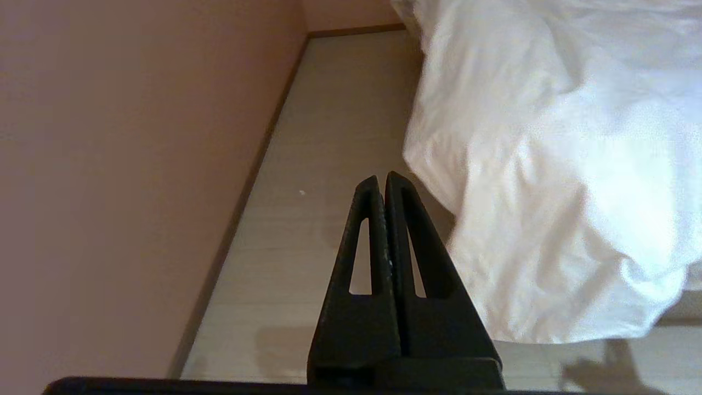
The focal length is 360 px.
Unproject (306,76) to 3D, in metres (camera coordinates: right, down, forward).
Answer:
(-0.244, -0.655, 1.830)

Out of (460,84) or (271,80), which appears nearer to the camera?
(460,84)

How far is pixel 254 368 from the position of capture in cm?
83.2

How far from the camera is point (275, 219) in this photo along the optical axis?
1161mm

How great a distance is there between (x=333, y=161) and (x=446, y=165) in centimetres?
83.1

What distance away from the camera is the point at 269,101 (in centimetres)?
147.8

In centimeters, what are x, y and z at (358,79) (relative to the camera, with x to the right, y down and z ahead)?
(2.1, -61.2, 175.8)

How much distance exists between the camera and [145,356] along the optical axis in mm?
741

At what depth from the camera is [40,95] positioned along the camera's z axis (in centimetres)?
53.2

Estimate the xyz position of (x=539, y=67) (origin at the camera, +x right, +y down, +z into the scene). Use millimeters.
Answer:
(269, -197, 512)

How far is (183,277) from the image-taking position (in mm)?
875

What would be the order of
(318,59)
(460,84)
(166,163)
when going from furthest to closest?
(318,59) → (166,163) → (460,84)

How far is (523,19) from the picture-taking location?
58.1 cm

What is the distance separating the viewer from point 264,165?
1.362m

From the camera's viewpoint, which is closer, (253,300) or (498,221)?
(498,221)

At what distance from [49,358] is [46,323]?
2.19 inches

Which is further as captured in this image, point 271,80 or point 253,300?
point 271,80

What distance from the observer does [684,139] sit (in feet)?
1.428

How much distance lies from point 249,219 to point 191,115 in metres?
0.384

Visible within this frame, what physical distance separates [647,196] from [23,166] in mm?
823

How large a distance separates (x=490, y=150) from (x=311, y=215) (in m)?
0.744

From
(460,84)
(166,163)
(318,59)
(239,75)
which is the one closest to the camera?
(460,84)

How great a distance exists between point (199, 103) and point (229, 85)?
0.650 feet
